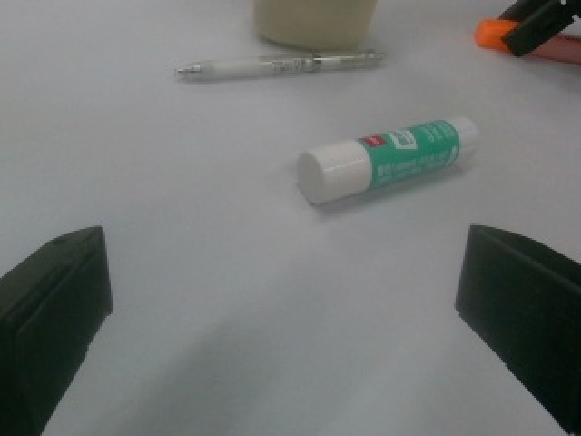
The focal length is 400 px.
Would you say the white pen or the glue stick is farther from the camera? The white pen
What's the z-distance of the cup from the camera in centimetres? No need to be exact. Spell it out. Twenty-six centimetres
width check, the glue stick vs 1 centimetre: is it wider
Reply YES or NO. YES
